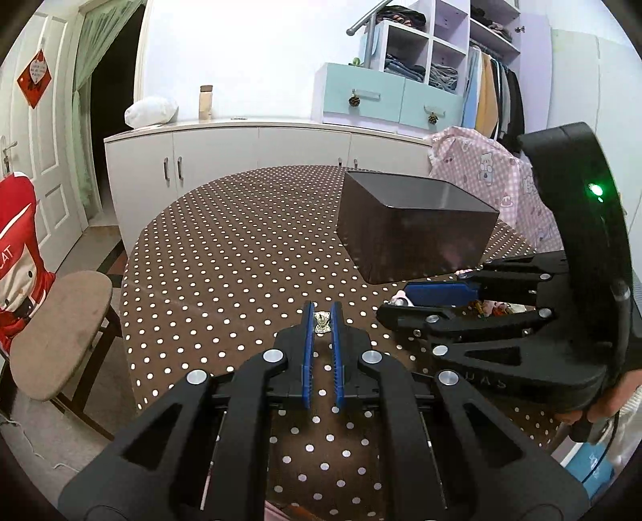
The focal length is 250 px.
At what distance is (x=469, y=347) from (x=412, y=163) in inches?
43.53

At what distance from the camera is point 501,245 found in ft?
0.941

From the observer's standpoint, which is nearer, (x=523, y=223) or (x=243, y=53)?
(x=523, y=223)

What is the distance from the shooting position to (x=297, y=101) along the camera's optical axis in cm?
121.4

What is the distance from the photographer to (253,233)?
0.802ft

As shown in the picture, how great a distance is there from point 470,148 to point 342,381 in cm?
109.5

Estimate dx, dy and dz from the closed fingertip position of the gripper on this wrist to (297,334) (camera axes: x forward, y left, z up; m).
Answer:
(-0.041, 0.009, 0.002)

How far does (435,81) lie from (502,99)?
0.429 metres

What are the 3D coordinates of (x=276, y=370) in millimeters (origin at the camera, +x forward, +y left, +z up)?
(70, 15, -38)

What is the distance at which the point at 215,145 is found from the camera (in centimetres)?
86.9

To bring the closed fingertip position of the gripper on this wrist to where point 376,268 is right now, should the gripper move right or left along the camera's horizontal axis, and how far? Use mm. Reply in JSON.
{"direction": "right", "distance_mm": 42}

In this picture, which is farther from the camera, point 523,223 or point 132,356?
point 523,223

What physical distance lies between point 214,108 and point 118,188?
0.687m

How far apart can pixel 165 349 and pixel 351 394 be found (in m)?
0.118

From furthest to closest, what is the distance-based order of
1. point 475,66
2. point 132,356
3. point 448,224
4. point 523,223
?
point 475,66, point 523,223, point 448,224, point 132,356

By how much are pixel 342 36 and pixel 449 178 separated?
3.263 ft

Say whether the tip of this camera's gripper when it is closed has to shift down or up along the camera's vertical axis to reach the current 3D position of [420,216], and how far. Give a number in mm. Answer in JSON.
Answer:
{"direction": "up", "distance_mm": 58}

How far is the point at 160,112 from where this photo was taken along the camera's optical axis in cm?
94.6

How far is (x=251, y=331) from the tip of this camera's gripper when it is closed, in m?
0.048

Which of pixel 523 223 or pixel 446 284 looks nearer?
pixel 446 284

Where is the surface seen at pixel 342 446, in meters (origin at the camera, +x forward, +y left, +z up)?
(0.088, -0.009, -0.092)

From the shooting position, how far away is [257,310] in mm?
158

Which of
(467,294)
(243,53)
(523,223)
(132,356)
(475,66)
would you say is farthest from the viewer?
(243,53)

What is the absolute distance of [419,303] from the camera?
0.568 feet

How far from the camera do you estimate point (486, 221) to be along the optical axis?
196mm

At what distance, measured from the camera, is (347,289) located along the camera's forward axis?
0.187 m

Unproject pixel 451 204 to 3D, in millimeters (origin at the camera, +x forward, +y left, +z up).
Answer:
(188, -109, 37)
